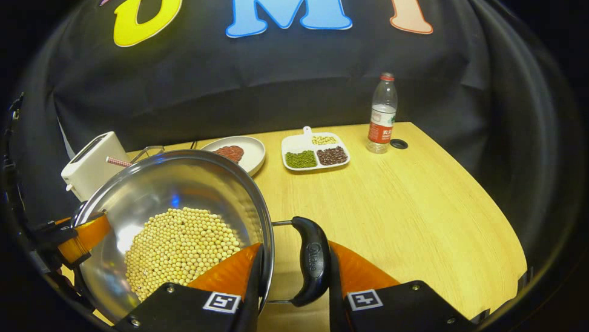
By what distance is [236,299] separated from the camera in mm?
64

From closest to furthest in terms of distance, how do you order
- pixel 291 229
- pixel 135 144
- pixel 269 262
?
pixel 269 262 → pixel 291 229 → pixel 135 144

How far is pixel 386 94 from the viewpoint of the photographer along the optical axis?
387mm

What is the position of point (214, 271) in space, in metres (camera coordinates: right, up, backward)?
(-0.047, -0.071, -0.094)

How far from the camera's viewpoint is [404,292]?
0.06 meters

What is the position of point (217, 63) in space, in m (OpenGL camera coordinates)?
(-0.219, 0.335, -0.456)

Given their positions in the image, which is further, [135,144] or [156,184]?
[135,144]

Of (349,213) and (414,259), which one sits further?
(349,213)

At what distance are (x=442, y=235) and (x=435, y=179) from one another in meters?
0.17

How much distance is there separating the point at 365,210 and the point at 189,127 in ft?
1.96

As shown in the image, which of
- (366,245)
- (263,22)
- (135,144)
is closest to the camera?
(366,245)

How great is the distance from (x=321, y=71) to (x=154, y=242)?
583mm

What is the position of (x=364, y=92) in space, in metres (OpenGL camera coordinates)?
(0.220, 0.257, -0.541)

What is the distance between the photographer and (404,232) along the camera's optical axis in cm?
27.7

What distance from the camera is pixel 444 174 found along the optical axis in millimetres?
378

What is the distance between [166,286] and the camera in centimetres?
6.0

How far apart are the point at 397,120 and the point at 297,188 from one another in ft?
1.56

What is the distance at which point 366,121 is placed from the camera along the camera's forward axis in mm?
605

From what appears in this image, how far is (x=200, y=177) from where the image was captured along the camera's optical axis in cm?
22.0

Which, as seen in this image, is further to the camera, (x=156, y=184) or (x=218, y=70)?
(x=218, y=70)

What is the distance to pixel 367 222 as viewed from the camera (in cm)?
30.9

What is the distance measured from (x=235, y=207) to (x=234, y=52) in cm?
48.9

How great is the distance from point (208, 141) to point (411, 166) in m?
0.61
